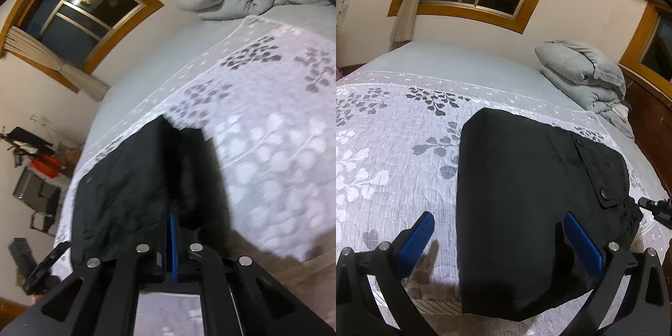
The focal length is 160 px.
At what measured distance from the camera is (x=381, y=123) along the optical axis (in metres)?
0.224

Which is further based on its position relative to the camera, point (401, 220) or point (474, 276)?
point (401, 220)

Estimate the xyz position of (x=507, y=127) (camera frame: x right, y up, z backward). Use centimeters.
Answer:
(0.4, 4.8, -18.3)

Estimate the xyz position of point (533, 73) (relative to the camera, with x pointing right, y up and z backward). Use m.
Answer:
(0.231, 0.722, -1.061)

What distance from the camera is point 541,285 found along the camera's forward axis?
0.091 meters

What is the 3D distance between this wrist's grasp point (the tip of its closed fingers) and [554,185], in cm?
5.8

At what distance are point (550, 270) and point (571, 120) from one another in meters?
0.631

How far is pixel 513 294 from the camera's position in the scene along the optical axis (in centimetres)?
8.4

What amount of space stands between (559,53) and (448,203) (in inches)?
49.72

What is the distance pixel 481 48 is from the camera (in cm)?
139.9

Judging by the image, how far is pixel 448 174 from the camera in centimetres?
21.2

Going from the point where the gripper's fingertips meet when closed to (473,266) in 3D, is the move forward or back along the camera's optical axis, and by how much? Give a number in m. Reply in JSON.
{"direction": "back", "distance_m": 0.029}

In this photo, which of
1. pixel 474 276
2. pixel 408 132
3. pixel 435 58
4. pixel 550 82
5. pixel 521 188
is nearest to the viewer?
pixel 474 276

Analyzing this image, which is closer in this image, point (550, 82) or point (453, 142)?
point (453, 142)

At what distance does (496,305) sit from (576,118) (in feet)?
2.405

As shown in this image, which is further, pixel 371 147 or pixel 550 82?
pixel 550 82

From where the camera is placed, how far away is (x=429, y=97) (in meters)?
0.344

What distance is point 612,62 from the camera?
0.757 meters

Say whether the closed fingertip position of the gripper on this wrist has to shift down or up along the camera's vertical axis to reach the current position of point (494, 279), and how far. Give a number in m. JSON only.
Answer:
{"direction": "down", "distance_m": 0.038}

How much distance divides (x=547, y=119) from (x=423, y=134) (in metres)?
0.407

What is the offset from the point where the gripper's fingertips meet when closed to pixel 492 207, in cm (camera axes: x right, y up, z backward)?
(-0.5, 0.6, 0.3)

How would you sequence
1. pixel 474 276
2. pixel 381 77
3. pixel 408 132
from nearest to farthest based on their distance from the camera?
pixel 474 276
pixel 408 132
pixel 381 77

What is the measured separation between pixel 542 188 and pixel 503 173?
39mm

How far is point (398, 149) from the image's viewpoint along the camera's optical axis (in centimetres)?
20.4

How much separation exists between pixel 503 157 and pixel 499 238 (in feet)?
0.251

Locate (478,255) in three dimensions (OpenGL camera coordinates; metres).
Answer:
(-0.018, -0.065, -0.105)

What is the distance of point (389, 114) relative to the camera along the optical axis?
0.250 meters
